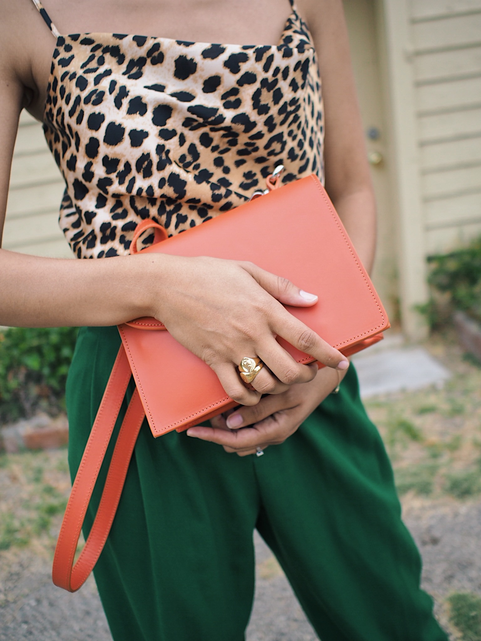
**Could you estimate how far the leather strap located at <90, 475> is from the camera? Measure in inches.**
22.8 inches

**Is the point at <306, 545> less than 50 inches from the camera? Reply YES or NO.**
YES

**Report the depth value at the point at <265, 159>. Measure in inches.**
24.1 inches

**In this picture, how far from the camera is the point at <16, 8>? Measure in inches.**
21.8 inches

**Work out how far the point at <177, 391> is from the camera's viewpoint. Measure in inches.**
22.1 inches

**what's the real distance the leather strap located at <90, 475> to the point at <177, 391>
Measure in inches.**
4.1 inches

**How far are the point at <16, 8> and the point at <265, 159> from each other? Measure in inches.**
9.2 inches

